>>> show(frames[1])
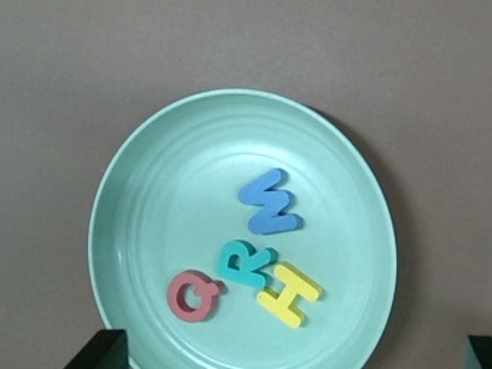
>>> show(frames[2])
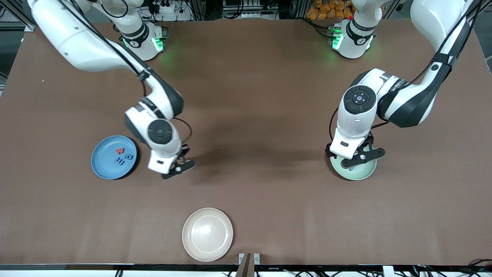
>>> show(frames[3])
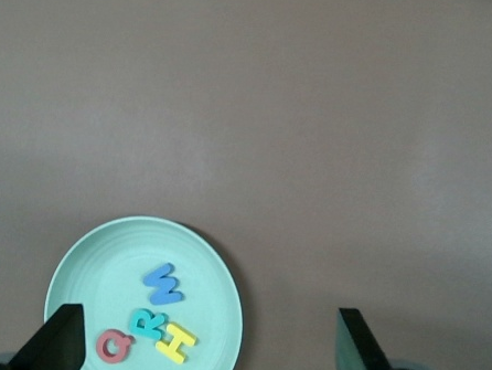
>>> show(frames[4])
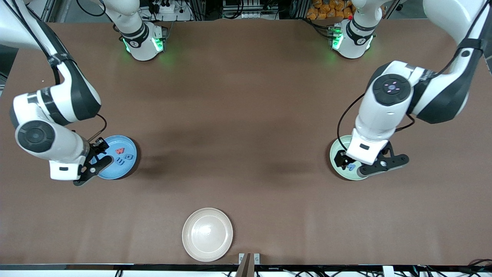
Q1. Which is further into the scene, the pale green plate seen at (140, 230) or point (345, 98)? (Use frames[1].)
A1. The pale green plate seen at (140, 230) is the more distant one.

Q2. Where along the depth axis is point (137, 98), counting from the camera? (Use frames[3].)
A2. It's about 453 mm away.

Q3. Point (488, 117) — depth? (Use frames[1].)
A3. I'd estimate 310 mm.

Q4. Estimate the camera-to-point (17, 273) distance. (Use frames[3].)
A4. Close to 458 mm.

